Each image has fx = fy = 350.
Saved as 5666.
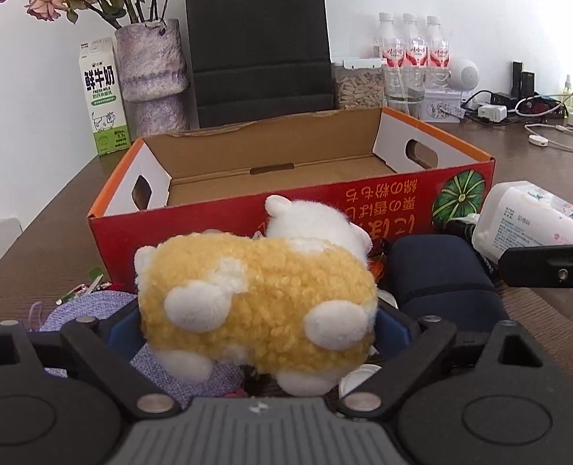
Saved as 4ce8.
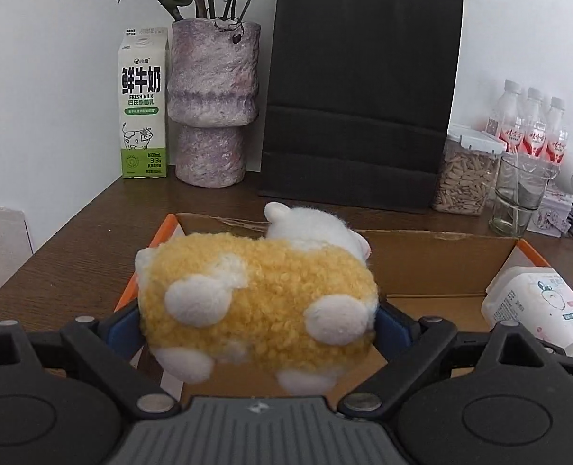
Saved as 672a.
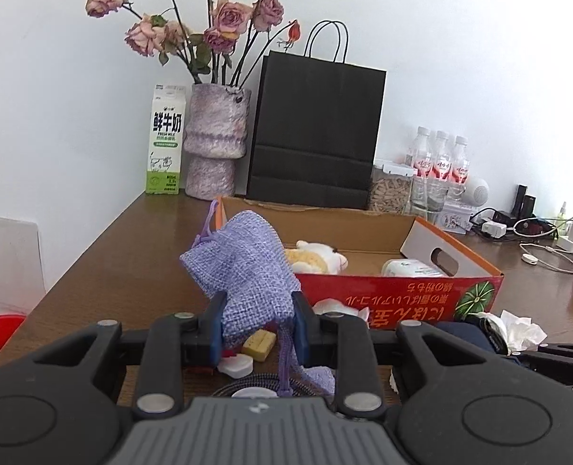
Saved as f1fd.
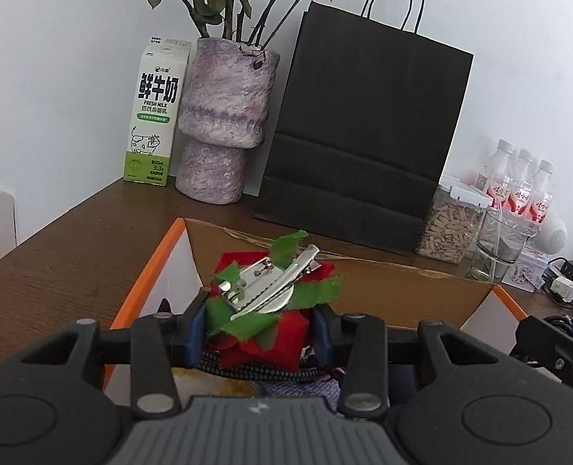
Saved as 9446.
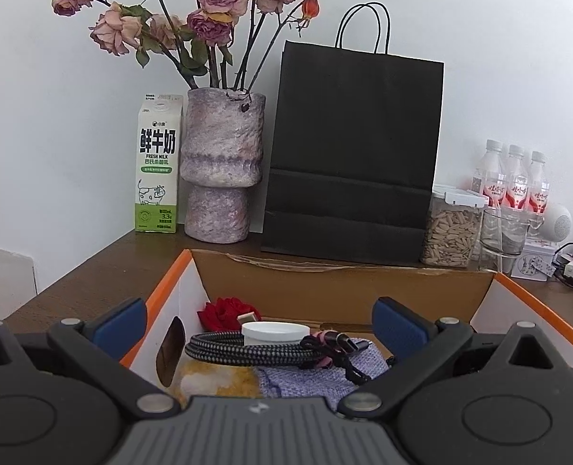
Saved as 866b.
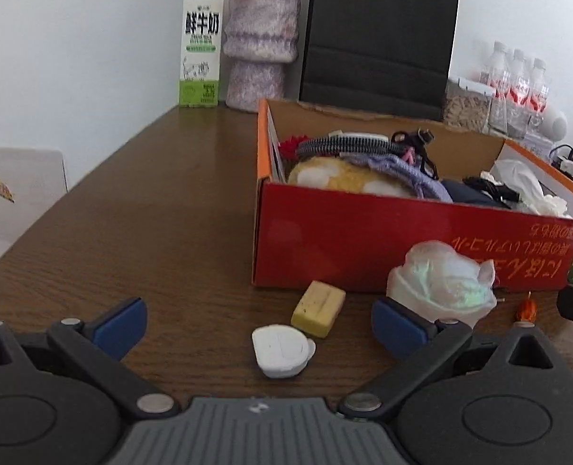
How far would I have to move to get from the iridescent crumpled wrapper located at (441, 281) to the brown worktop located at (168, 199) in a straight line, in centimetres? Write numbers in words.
twenty-four centimetres
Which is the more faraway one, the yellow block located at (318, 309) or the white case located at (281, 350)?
the yellow block
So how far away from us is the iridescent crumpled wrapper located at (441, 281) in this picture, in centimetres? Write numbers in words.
sixteen centimetres
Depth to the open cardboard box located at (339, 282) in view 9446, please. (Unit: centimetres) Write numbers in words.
thirty-three centimetres
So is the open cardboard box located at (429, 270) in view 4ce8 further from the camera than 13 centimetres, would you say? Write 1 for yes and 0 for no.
1
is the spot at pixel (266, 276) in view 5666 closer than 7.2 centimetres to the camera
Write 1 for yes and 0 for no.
0
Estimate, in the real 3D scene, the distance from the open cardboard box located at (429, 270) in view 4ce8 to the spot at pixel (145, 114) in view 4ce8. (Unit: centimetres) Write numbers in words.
forty-three centimetres
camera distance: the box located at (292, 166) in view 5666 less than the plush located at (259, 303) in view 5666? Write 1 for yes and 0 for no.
0
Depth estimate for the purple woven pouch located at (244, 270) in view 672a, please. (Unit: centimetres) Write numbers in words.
fifteen centimetres
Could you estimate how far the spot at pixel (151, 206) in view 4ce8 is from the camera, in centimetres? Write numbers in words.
forty-four centimetres
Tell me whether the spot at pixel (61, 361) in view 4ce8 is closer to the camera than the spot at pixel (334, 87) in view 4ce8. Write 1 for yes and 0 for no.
1
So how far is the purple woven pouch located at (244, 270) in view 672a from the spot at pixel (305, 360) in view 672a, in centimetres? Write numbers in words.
six centimetres
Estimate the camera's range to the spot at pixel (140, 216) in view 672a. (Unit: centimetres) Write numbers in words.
fifty-eight centimetres
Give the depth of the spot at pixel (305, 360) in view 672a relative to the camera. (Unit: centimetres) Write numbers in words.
ten centimetres
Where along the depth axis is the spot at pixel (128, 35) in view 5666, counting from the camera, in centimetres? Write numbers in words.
fifty-two centimetres
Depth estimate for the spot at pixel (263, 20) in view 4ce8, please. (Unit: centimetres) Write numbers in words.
forty-seven centimetres
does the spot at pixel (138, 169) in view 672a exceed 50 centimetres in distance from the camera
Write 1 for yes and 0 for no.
1
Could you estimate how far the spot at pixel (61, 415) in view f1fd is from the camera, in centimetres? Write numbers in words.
five centimetres
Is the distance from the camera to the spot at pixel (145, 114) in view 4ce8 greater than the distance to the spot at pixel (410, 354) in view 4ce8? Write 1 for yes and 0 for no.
1
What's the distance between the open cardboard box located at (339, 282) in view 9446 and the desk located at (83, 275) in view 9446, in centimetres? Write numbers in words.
thirty centimetres
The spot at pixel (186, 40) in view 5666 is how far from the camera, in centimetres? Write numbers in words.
sixty-one centimetres
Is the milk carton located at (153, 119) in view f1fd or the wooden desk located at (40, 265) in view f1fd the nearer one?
the wooden desk
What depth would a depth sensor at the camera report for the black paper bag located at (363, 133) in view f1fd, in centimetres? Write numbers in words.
forty-eight centimetres
